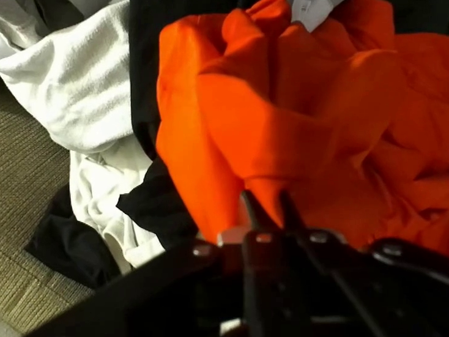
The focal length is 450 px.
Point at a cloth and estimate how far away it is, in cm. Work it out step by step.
Pixel: (67, 244)
Edges: (42, 262), (94, 230)
Apparent size = √((94 - 42)² + (262 - 230)²) = 61 px
Physical size ≈ 7.8 cm
Distance from the camera = focal length × physical size / apparent size = 450 × 7.8 / 61 = 57.5 cm
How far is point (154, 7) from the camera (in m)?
0.429
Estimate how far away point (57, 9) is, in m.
0.517
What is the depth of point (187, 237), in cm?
47.8
